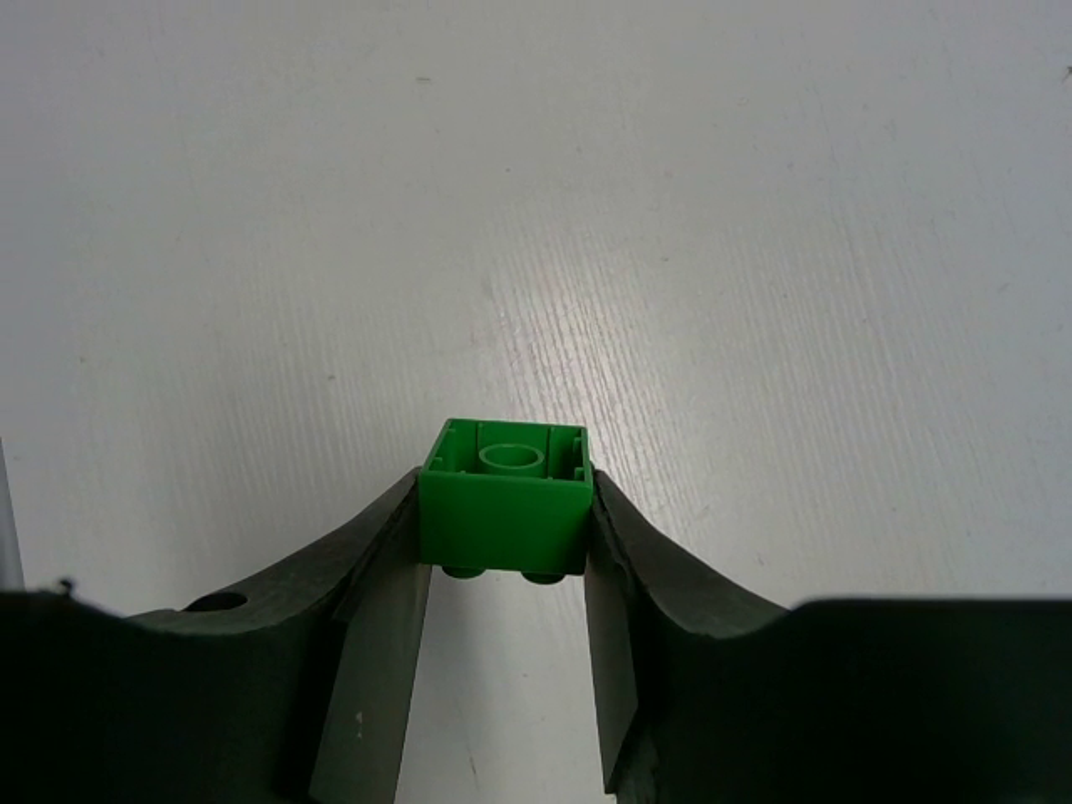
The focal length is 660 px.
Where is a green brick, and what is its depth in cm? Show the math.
Pixel: (505, 486)
Opposite edges: (420, 495), (590, 505)
Size in pixels = √((590 - 420)² + (505 - 495)²) = 170 px
Physical size ≈ 3.3 cm
Distance = focal length × physical size / size in pixels = 660 × 3.3 / 170 = 12.8 cm
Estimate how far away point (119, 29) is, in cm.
29.1
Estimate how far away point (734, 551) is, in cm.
28.9
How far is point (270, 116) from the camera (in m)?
0.29
